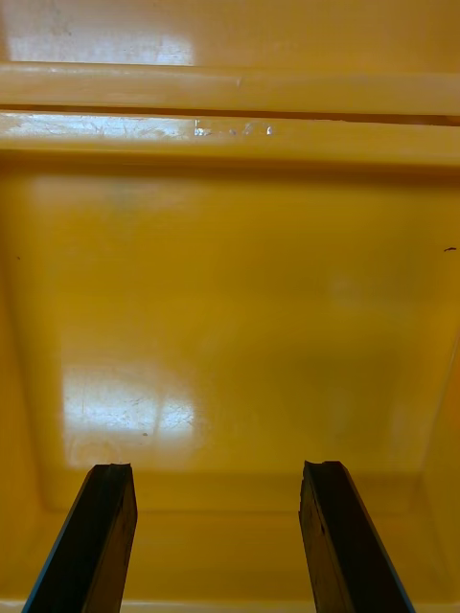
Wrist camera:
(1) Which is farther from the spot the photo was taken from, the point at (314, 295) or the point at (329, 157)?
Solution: In this photo, of the point at (314, 295) and the point at (329, 157), the more distant one is the point at (314, 295).
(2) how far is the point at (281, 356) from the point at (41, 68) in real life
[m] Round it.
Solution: The straight-line distance between the point at (41, 68) and the point at (281, 356) is 0.20 m.
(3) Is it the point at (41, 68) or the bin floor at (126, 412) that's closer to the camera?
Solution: Of the point at (41, 68) and the bin floor at (126, 412), the shallower in depth is the point at (41, 68).
